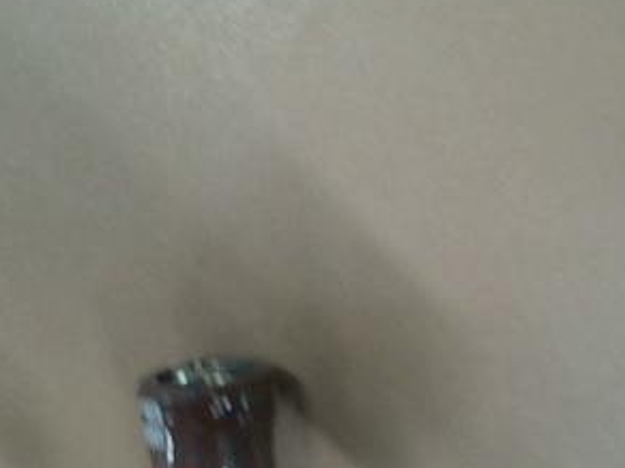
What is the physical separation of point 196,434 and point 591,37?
119 millimetres

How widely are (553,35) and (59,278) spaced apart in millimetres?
123

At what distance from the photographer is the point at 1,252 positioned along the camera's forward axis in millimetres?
195

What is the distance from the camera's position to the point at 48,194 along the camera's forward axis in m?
0.193

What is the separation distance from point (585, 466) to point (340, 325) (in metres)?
0.067

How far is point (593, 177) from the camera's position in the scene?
0.603ft

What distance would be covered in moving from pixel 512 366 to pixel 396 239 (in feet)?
0.131

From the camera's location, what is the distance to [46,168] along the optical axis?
0.193 m

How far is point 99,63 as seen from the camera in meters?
0.190

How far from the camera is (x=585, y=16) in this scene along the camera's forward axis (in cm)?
18.1

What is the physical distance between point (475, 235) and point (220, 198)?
0.190ft

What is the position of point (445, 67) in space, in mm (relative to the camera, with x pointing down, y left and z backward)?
(-36, -29, -184)

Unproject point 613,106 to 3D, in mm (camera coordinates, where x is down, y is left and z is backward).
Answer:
(-28, -66, -182)

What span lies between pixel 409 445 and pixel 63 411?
8.3 cm

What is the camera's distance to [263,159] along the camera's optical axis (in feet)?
0.620

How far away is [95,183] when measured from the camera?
0.631 ft

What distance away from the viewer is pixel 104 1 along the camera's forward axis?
18.9 cm

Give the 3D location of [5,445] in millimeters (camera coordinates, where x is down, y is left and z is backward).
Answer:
(51, 74, -199)
